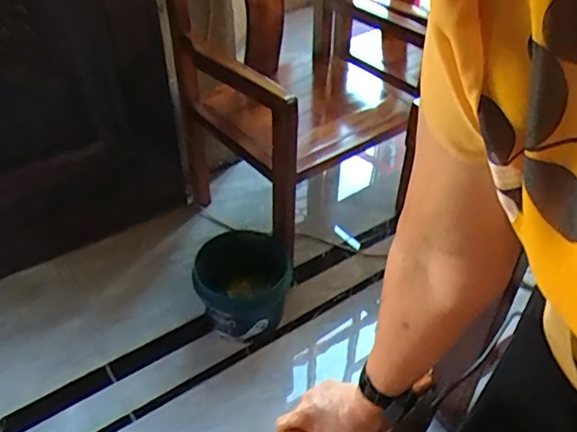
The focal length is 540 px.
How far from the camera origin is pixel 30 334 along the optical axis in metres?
1.432

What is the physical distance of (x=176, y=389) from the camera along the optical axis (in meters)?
1.378

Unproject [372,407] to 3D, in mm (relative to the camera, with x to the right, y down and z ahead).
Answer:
(94, 213, 597)

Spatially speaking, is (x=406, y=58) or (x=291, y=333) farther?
(x=406, y=58)

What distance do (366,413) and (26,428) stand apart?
1.044m

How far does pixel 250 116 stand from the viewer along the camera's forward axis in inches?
62.45

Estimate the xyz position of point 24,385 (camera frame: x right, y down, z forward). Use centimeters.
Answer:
(-68.4, 44.0, 138.8)

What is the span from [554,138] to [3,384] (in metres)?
1.513

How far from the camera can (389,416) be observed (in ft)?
1.845

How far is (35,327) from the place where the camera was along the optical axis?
1.442 metres

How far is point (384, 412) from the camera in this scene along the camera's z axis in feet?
1.869

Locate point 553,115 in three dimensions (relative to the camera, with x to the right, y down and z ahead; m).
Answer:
(0.125, -0.048, 0.253)

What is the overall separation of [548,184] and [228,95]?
1391 millimetres

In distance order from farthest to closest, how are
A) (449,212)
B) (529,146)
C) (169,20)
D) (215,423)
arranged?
(169,20), (215,423), (449,212), (529,146)

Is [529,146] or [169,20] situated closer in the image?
[529,146]

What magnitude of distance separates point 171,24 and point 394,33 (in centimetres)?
92.4

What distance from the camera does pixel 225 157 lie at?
81.09 inches

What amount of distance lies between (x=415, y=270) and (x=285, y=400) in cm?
103.0

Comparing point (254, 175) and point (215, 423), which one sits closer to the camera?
point (215, 423)

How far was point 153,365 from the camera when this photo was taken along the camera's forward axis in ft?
4.693

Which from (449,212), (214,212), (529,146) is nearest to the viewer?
(529,146)

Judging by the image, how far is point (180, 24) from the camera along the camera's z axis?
1.428 metres

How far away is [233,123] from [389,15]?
2.656 feet
